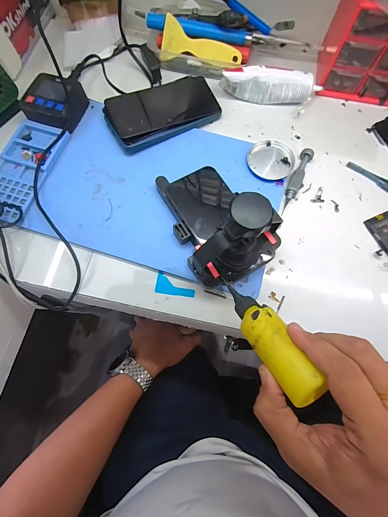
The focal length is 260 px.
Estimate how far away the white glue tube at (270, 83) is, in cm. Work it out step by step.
Opposite edges: (221, 77), (320, 91)
True size across the view ~ 15.2 cm
Apparent size = sqrt((320 - 221)**2 + (91 - 77)**2) = 100 px
Depth = focal length * true size / apparent size = 260 * 15.2 / 100 = 39.5 cm
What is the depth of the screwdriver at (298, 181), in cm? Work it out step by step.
Opposite edges: (307, 148), (282, 213)
True size across the view ~ 9.6 cm
Apparent size = sqrt((307 - 282)**2 + (213 - 148)**2) = 70 px
Depth = focal length * true size / apparent size = 260 * 9.6 / 70 = 35.7 cm
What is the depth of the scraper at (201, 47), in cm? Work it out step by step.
Opposite edges: (160, 49), (242, 57)
True size across the view ~ 12.6 cm
Apparent size = sqrt((242 - 160)**2 + (57 - 49)**2) = 82 px
Depth = focal length * true size / apparent size = 260 * 12.6 / 82 = 40.0 cm
